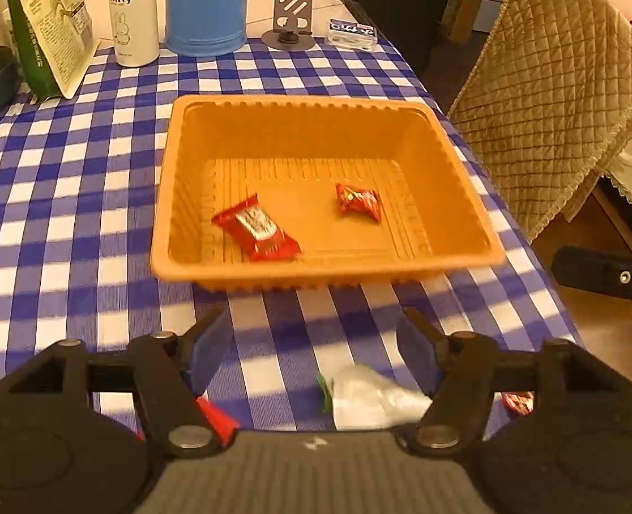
the surface at (5,249) distance from viewpoint: 32 centimetres
the surface at (320,90) camera range: 54 centimetres
front-most of the surface at (309,376), the surface at (65,211): the surface at (309,376)
direct distance the surface at (135,289)–the surface at (559,208): 82 centimetres
3D distance between the surface at (5,249) and the surface at (627,196): 210 centimetres
the surface at (627,196) z-depth: 152 centimetres
the surface at (65,211) to the surface at (320,90) dist: 36 centimetres
